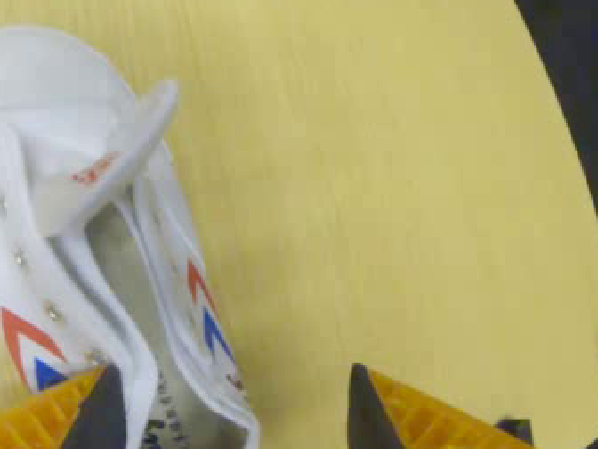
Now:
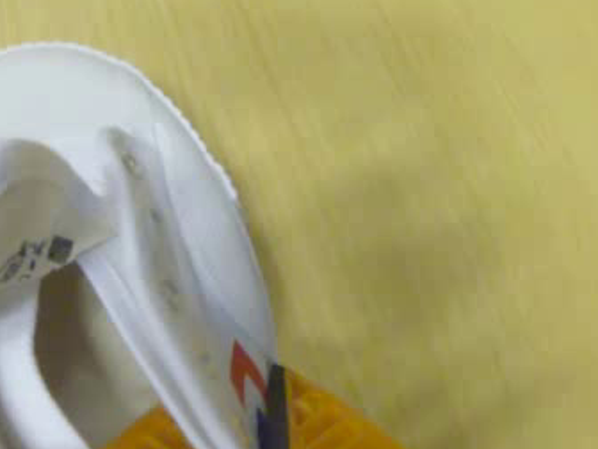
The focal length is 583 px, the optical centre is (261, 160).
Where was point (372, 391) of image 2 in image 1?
[240, 336]
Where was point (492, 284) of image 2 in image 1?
[336, 270]
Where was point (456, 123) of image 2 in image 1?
[329, 146]
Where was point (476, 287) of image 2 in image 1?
[324, 270]
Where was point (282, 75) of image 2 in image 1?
[207, 86]
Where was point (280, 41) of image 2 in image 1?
[211, 60]
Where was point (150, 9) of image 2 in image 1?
[117, 13]
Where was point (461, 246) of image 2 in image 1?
[318, 238]
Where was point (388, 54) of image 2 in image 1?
[289, 85]
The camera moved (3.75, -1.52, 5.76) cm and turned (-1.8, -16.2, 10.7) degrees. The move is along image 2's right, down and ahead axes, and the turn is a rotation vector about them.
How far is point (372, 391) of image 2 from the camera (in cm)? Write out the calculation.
Match in image 1: (240, 336)
Lens distortion: too large to triangulate
Depth by eye ≈ 18.3 cm
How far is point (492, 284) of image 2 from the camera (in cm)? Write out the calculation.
Match in image 1: (336, 270)
Lens distortion: too large to triangulate
Depth by eye ≈ 20.5 cm
